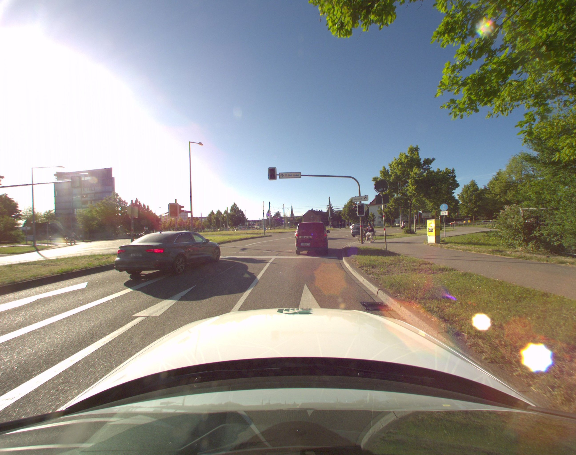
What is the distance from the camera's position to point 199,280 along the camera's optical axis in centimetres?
620

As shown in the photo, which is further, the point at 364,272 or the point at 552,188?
the point at 552,188

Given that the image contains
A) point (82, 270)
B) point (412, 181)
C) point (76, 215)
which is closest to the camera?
point (82, 270)

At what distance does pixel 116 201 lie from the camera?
201ft

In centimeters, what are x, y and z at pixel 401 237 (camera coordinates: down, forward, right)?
(106, 2016, 1022)

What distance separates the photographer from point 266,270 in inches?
297

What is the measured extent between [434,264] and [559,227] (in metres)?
5.47

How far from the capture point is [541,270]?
18.6 ft

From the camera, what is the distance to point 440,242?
42.2 ft

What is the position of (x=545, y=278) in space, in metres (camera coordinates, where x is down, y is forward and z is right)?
(1.17, 4.86, 5.70)

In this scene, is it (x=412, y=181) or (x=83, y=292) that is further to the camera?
(x=412, y=181)

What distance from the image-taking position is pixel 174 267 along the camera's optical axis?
6791mm

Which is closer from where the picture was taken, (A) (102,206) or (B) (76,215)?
(B) (76,215)

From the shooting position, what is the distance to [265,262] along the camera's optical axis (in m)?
9.19

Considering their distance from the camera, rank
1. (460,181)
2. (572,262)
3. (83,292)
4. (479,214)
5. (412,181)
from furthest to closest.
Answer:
(479,214)
(460,181)
(412,181)
(572,262)
(83,292)

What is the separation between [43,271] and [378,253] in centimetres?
1241

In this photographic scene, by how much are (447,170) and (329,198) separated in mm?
29780

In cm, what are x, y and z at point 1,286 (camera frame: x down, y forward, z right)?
(145, 528, -712)

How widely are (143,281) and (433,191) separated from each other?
2449 centimetres

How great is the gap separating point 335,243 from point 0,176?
6852cm

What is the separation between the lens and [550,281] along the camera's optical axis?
4667mm

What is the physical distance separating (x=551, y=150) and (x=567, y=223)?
2598 mm

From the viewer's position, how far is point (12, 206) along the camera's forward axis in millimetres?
74256
